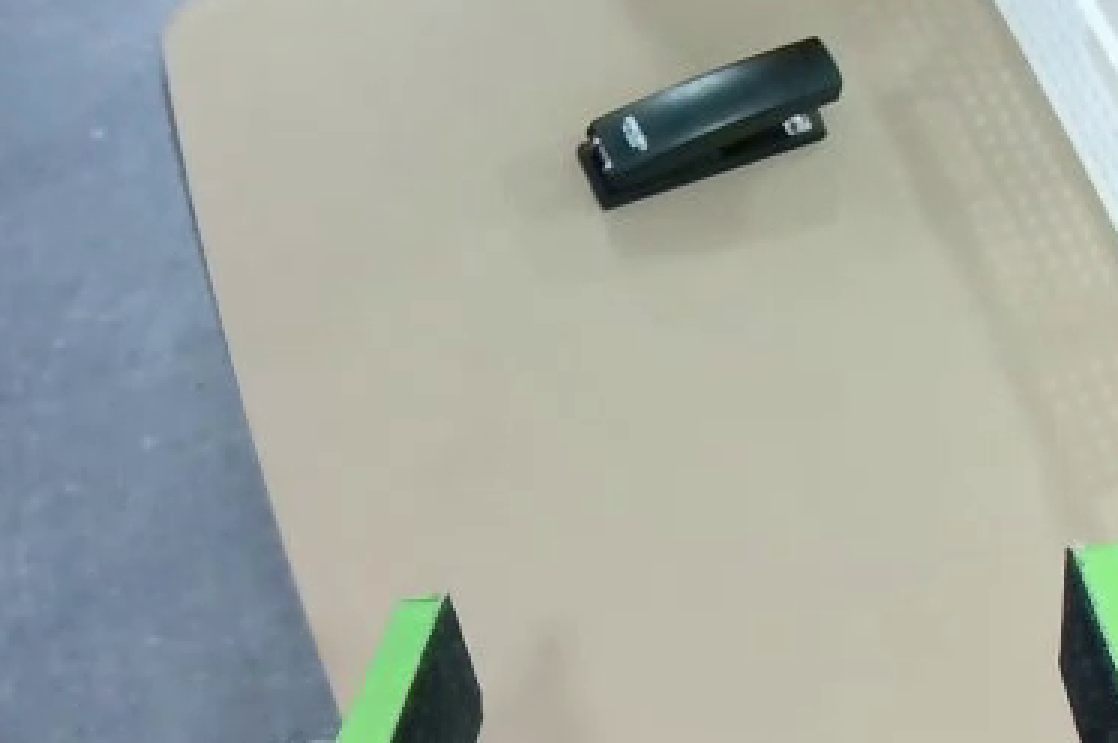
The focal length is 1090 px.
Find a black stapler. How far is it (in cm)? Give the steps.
Pixel: (744, 112)
Edge pixels: (582, 166), (840, 80)
Size in pixels = √((840 − 582)² + (166 − 80)²) = 272 px
True size ≈ 12.0 cm
Depth = focal length × true size ÷ size in pixels = 1090 × 12.0 ÷ 272 = 48.1 cm
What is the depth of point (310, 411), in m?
0.424
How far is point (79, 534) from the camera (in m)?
1.180
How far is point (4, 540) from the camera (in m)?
1.151
